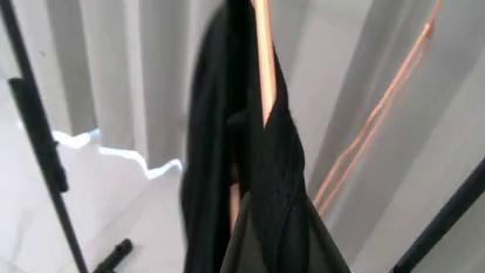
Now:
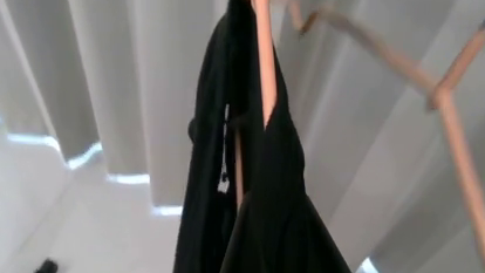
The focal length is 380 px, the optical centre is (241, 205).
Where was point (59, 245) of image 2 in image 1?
[136, 230]
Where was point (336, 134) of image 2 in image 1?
[381, 155]
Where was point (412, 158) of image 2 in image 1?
[444, 180]
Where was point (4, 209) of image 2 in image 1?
[97, 195]
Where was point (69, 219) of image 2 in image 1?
[147, 211]
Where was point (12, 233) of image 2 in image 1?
[100, 215]
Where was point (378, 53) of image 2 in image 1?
[419, 89]
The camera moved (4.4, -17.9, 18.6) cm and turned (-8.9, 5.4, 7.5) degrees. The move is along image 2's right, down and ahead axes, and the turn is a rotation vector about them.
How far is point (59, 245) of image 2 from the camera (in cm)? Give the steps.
In image 1: (136, 230)
Lens distortion: small
With the camera's turn undone = (136, 230) rotated by (8.9, -5.4, -7.5) degrees = (97, 187)
Parallax in y = 187 - 245 = -58 px
Pixels from centre = 187 - 205 = -18 px
Depth = (focal length · move down - pixels from centre · move ahead) / parallax = (380 · (-17.9) - (-18) · 18.6) / (-58) = (-6802 - (-334.8)) / (-58) = -6467.2 / (-58) = 111.5 cm
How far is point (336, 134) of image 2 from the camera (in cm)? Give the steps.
In image 1: (381, 155)
Lens distortion: small
With the camera's turn undone = (381, 155) rotated by (8.9, -5.4, -7.5) degrees = (334, 80)
Parallax in y = 80 - 134 = -54 px
Pixels from centre = 80 - 205 = -125 px
Depth = (focal length · move down - pixels from centre · move ahead) / parallax = (380 · (-17.9) - (-125) · 18.6) / (-54) = (-6802 - (-2325)) / (-54) = -4477 / (-54) = 82.9 cm
